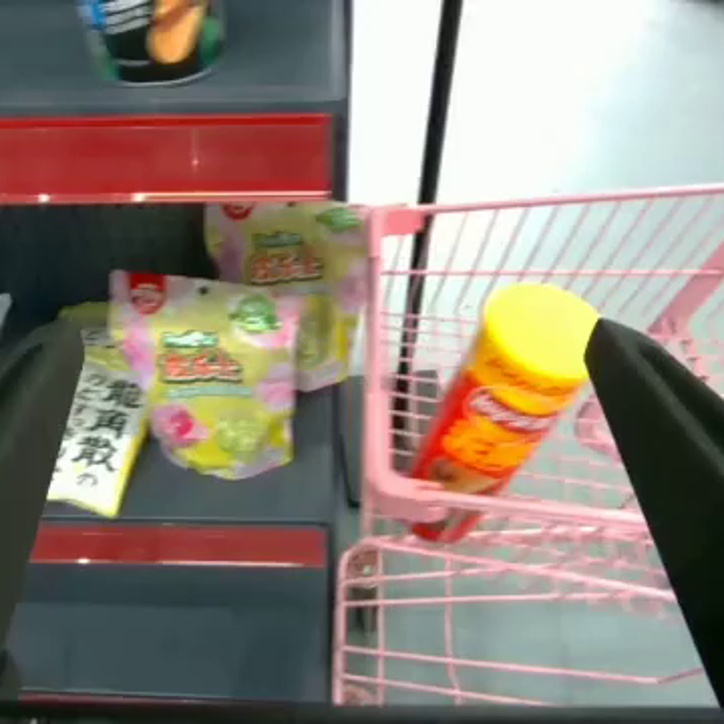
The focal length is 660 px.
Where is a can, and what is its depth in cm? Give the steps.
Pixel: (521, 373)
Edges: (461, 370), (558, 414)
Apparent span = √((558 − 461)² + (414 − 370)²) = 107 px
True span ≈ 5.8 cm
Depth = focal length × true span / apparent span = 660 × 5.8 / 107 = 35.8 cm
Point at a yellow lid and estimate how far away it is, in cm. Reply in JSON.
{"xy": [539, 320], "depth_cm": 36.3}
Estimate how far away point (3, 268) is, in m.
0.776
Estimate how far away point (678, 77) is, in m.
2.288
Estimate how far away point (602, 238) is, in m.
1.687
